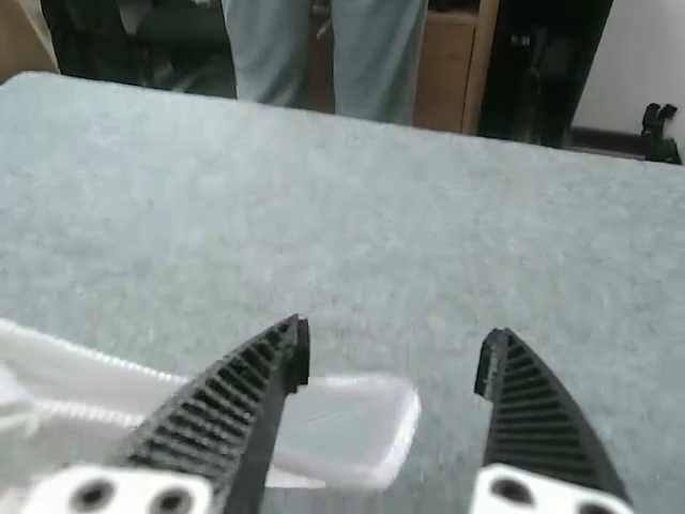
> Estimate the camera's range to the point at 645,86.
141.1 cm
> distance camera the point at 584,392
30.1 cm
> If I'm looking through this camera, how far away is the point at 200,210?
42.7 cm
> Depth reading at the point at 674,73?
136.1 cm
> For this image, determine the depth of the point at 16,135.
52.4 cm
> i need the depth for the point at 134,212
43.0 cm
